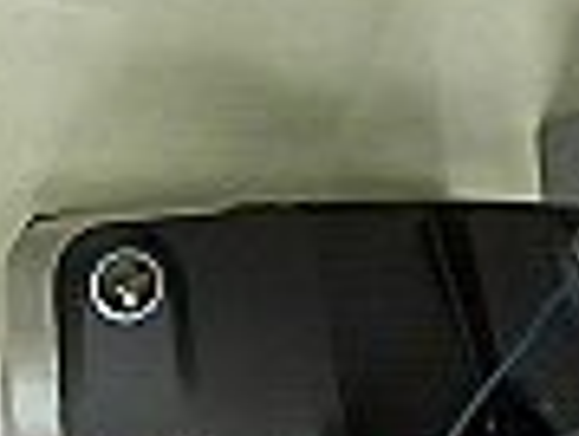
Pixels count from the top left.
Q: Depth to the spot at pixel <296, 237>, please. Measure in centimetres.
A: 52.5cm.
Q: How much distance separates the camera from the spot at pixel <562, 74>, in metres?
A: 1.172m.
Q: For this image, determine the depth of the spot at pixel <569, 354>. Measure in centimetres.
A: 64.2cm.
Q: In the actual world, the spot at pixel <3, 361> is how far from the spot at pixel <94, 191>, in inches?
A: 8.6in.
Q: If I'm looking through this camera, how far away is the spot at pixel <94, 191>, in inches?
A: 28.7in.
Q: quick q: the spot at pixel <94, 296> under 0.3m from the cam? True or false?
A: False.
